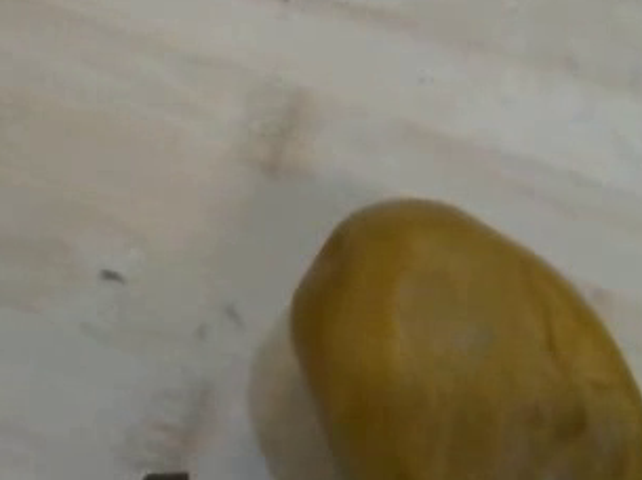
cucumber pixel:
Not in view.
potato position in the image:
(x=493, y=436)
